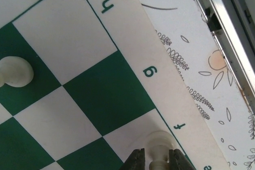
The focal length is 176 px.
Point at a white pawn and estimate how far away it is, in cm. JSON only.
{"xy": [11, 72], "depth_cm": 8.4}
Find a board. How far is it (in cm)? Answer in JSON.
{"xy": [94, 95], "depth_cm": 9.7}
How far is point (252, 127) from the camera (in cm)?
10.5
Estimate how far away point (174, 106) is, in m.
0.099
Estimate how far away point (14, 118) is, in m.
0.101
